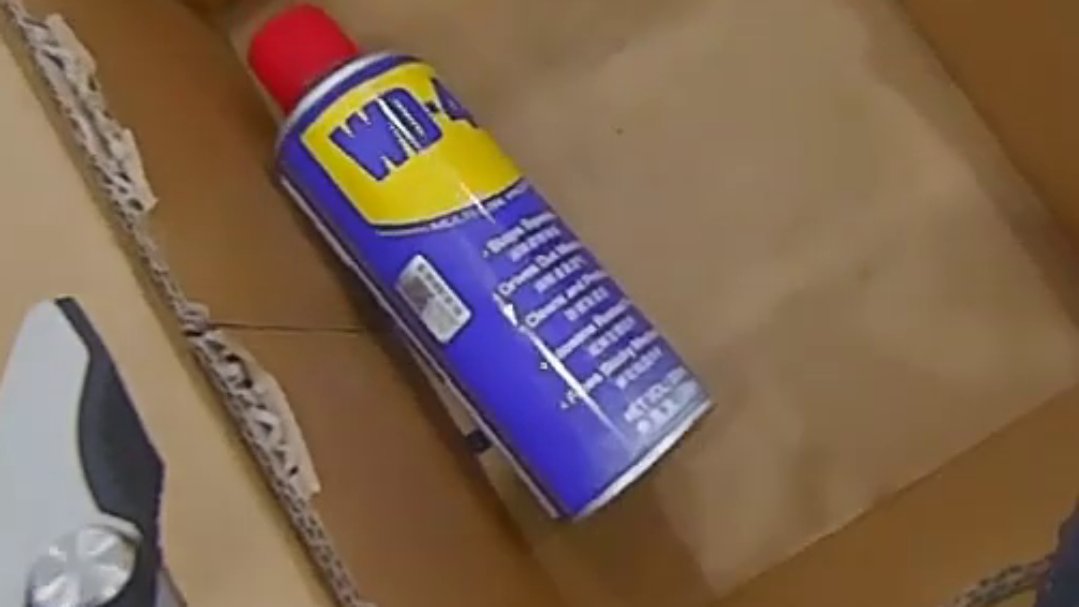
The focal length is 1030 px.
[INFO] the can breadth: 60 millimetres
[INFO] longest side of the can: 195 millimetres
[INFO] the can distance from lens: 310 millimetres
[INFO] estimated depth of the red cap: 342 millimetres
